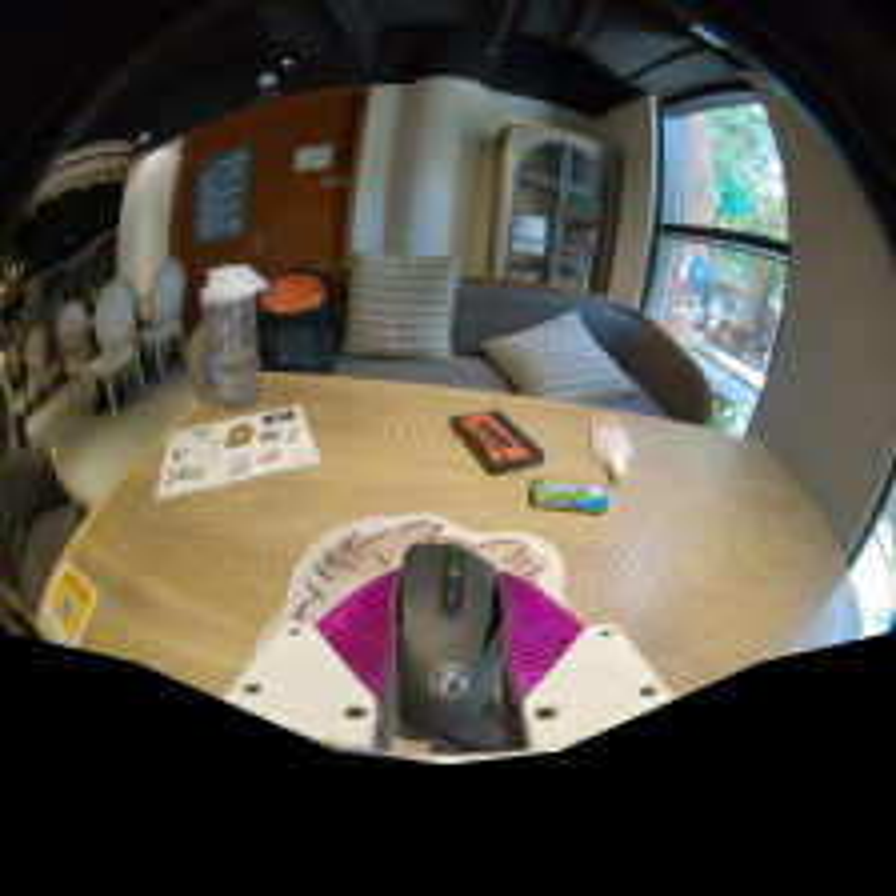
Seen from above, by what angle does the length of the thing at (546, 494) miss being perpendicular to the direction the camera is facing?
8°

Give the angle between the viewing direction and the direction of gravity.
57°

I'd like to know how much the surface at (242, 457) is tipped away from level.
0°

